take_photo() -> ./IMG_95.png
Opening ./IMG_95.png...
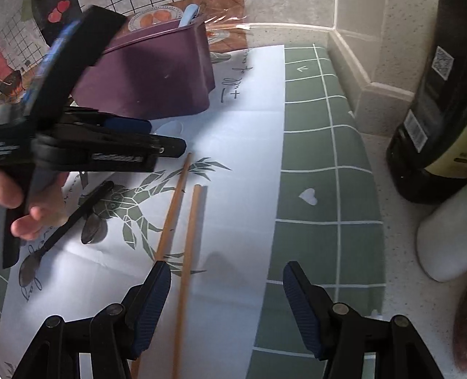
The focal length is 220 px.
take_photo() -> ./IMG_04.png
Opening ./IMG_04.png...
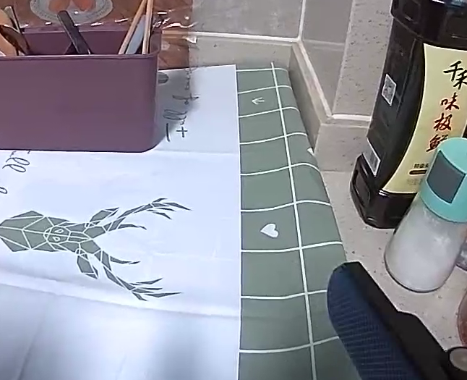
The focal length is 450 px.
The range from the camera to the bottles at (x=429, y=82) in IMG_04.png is 30 centimeters.
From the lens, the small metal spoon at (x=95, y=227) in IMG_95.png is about 18 centimeters away.
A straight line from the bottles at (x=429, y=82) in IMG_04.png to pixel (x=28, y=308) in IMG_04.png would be 34 centimeters long.
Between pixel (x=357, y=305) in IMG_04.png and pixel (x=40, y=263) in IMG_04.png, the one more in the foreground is pixel (x=357, y=305) in IMG_04.png.
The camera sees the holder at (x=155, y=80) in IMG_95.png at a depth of 21 centimeters.
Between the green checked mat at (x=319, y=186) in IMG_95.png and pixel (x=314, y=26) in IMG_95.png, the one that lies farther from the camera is pixel (x=314, y=26) in IMG_95.png.
